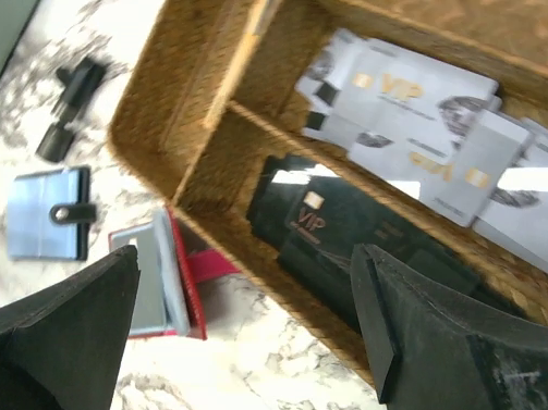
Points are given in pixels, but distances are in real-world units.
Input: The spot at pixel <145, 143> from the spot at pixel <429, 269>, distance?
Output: Roughly 10.1 inches.
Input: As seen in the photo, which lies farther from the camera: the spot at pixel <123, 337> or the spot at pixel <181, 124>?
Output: The spot at pixel <181, 124>.
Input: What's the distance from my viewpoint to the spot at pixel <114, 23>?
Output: Roughly 17.8 inches.
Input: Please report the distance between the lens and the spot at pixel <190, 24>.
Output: Roughly 13.5 inches.
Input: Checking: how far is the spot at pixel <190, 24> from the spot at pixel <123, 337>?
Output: Roughly 11.2 inches.
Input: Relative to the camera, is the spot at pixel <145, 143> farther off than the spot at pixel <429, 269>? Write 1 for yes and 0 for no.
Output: 1
